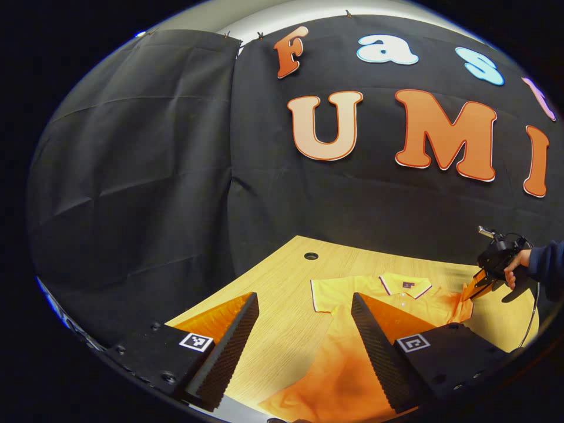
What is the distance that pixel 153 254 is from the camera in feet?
1.969

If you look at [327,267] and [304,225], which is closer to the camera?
[327,267]

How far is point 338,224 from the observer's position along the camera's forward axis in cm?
70.3

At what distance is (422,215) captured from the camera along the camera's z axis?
50.8cm

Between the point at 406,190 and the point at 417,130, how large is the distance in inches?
9.06

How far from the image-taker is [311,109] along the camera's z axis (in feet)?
1.947

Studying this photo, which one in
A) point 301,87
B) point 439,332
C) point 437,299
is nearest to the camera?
point 439,332

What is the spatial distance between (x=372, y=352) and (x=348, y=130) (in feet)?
2.110

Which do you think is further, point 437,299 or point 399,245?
point 399,245

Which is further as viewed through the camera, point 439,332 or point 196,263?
point 196,263

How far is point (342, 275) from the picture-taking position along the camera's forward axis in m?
0.565

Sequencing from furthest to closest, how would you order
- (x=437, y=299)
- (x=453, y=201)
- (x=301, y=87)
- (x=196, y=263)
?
1. (x=196, y=263)
2. (x=301, y=87)
3. (x=453, y=201)
4. (x=437, y=299)

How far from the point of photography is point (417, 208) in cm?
51.3

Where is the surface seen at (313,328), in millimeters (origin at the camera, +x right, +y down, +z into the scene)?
(62, 300, 345)

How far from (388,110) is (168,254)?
989 mm

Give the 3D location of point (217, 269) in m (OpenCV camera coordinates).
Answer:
(-0.320, 0.317, 0.840)

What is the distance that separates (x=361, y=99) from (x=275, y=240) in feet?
2.427

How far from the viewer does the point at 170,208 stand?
2.088 ft

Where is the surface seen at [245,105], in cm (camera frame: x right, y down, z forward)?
(-17.8, -53.5, 70.9)

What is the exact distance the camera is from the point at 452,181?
1.319ft

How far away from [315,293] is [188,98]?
0.912 metres

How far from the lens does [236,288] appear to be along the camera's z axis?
0.499 meters

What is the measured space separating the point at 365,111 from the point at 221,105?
1.977 ft
